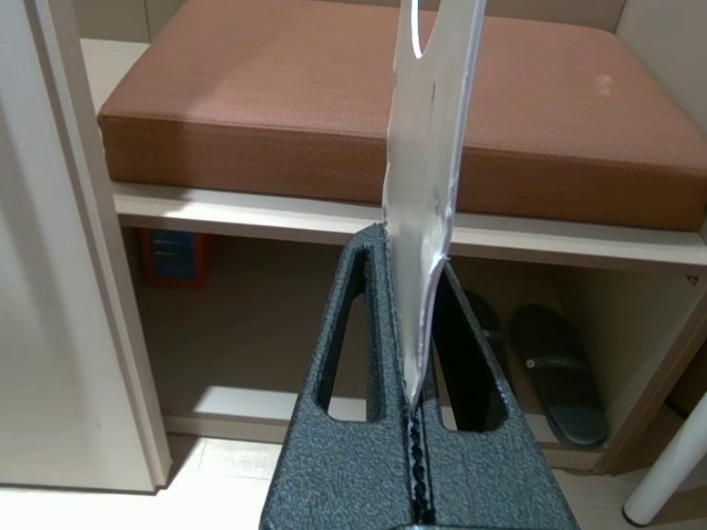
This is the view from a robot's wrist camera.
The spot at pixel [140, 243] lies at roughly one hundred centimetres from the camera.
A straight line from the spot at pixel [513, 265] to the brown seat cushion seen at [259, 102] would be sixty-nine centimetres long.
In this image, the depth of the spot at pixel [116, 215] is roughly fifty-nine centimetres.
In the real scene, the spot at pixel [195, 154] and the spot at pixel [172, 325] are separated by forty-three centimetres, point to point.
